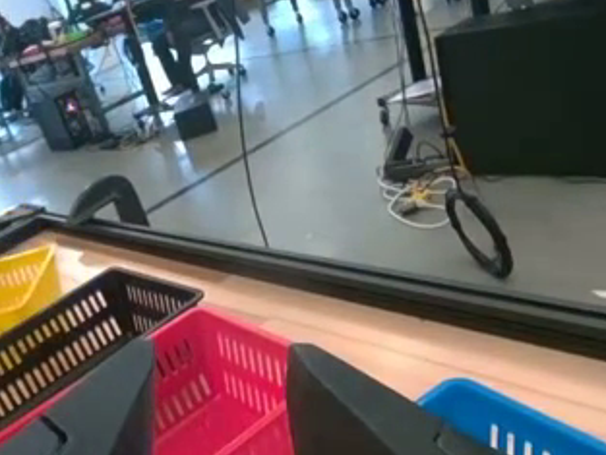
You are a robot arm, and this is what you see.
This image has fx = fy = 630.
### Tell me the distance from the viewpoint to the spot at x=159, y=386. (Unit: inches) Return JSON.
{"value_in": 13.9}

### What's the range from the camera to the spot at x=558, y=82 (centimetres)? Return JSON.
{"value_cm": 226.8}

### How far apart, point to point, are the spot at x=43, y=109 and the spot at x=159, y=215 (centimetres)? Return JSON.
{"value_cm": 188.4}

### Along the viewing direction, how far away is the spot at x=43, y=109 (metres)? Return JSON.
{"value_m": 4.318}

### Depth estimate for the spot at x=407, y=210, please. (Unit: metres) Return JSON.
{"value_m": 2.520}

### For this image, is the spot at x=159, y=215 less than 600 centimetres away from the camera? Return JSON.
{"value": true}

